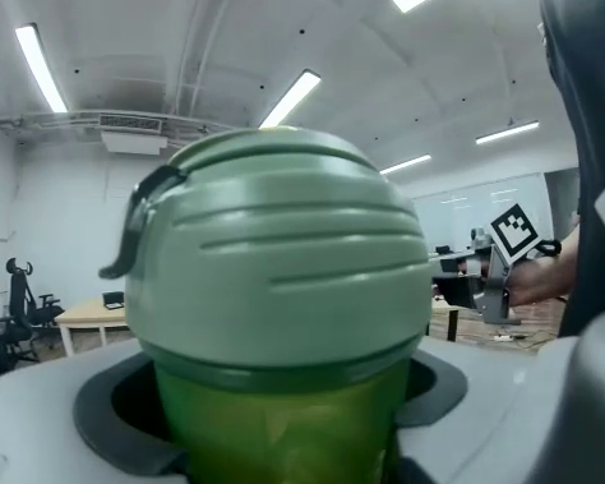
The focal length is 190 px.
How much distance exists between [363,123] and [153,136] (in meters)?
3.877

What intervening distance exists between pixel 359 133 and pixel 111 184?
501.0 centimetres

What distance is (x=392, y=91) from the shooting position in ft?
8.768

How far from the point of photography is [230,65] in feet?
6.231

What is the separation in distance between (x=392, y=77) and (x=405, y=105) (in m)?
0.855

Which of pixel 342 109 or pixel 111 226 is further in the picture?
pixel 342 109

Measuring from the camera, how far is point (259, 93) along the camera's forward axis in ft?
8.350

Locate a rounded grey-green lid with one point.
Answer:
[277,250]

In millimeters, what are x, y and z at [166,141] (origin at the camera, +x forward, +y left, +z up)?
(2231, 1981, 1507)

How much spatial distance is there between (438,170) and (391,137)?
1.508 meters

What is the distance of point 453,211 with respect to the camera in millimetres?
4037

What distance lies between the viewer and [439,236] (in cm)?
431.7

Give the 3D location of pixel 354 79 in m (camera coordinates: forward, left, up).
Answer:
(2.431, -0.856, 2.511)

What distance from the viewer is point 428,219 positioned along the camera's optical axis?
454.2cm

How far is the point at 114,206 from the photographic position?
2200 mm

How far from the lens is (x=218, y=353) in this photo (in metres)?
0.063
